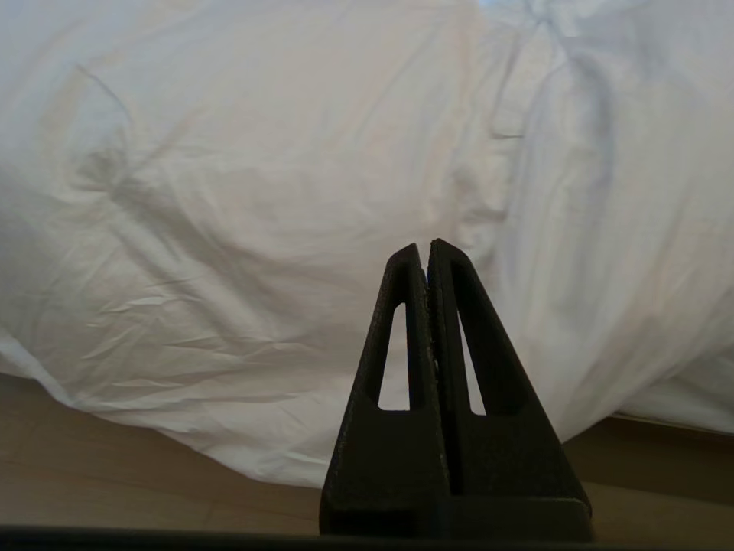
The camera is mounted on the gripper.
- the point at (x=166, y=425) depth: 507 millimeters.
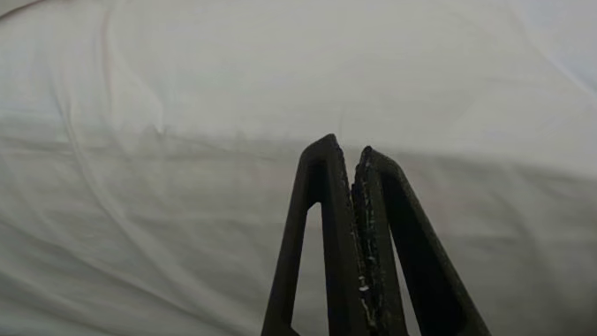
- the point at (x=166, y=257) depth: 391 millimeters.
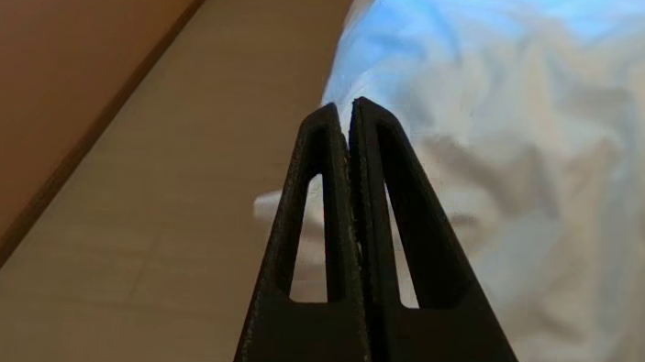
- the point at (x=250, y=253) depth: 1158 millimeters.
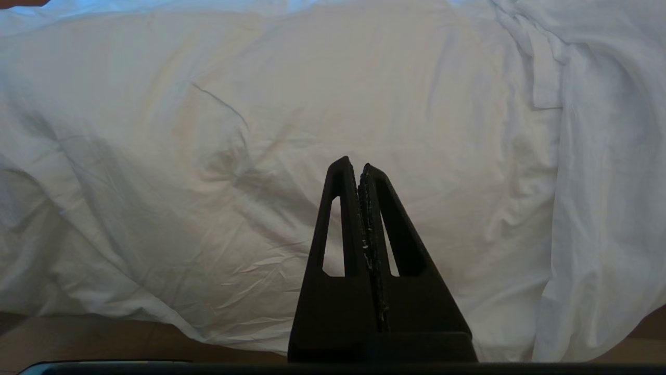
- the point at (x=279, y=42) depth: 446 millimeters.
